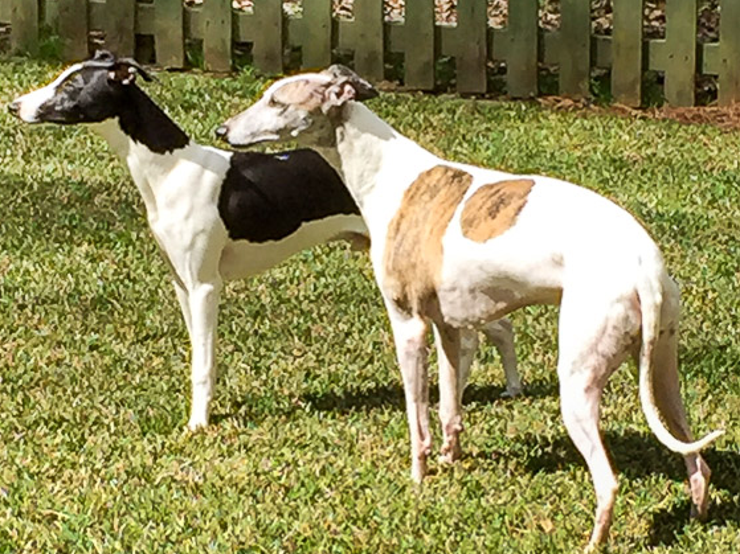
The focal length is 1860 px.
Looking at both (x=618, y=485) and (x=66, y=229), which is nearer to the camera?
(x=618, y=485)

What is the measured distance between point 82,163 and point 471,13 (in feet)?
9.80

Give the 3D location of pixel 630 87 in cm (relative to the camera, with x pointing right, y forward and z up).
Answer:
(172, 1223, 125)

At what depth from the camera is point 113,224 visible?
9.70 m

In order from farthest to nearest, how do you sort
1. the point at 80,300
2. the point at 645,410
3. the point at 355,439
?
the point at 80,300 → the point at 355,439 → the point at 645,410

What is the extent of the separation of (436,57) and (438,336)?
21.8 feet

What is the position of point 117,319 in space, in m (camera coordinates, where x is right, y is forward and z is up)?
(-1.10, 8.11, -0.19)

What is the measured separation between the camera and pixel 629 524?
5.70 m

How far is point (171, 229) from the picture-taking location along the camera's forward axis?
665 cm

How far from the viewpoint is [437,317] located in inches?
232

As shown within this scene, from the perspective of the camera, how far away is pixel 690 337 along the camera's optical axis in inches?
306

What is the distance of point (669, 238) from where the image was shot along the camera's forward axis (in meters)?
9.38

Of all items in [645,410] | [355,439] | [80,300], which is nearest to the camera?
[645,410]

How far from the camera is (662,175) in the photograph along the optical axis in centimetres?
1065

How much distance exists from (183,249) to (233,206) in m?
0.24

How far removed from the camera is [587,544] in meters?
5.54

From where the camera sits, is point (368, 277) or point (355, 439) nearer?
point (355, 439)

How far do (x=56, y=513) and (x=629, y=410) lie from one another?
219 centimetres

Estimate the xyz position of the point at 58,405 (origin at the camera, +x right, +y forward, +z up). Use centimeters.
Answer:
(-116, 695, -48)

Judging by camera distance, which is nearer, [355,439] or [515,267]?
[515,267]

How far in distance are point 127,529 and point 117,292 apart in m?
2.91

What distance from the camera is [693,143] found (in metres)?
11.3

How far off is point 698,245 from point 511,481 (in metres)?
3.46
